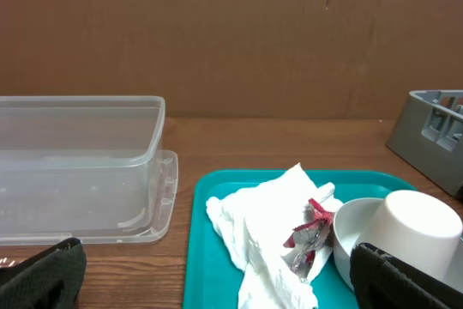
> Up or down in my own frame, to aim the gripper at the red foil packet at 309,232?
In the gripper's frame, pointing straight at the red foil packet at 309,232 requires the gripper to move down.
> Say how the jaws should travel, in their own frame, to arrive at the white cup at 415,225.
Using the gripper's own axes, the move from the fingertips to the white cup at 415,225 is 0.154 m to the right, 0.073 m down and 0.101 m forward.
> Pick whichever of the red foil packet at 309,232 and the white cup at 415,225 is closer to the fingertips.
Between the red foil packet at 309,232 and the white cup at 415,225, the closer to the fingers is the white cup.
